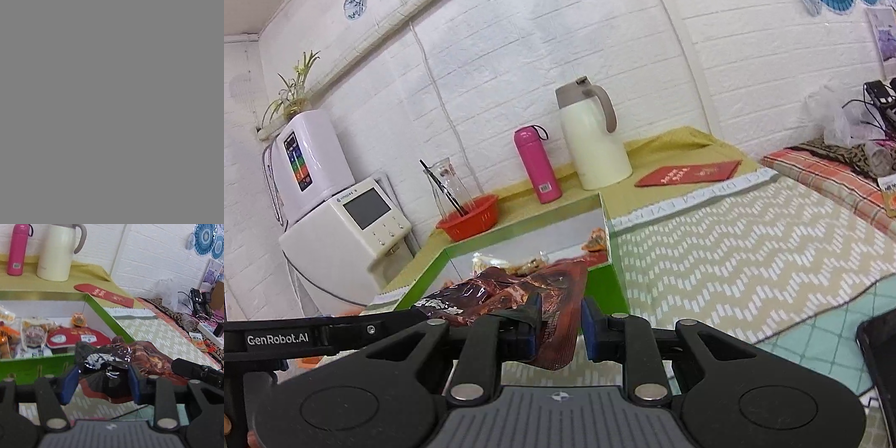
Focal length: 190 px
Which is the closer of the two, the red booklet located at (107, 294) or the spot at (137, 379)?
Answer:
Closer: the spot at (137, 379)
Please give distance of the pink bottle located at (18, 249) from the dark red-brown snack packet located at (120, 359).
Answer:
Around 613mm, point to point.
I'd like the distance from the camera to the dark red-brown snack packet located at (120, 359).
Answer:
I'd say 174mm.
